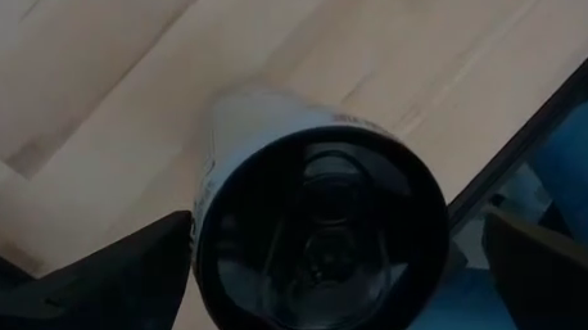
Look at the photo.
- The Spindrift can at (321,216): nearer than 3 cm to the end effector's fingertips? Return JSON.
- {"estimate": true}
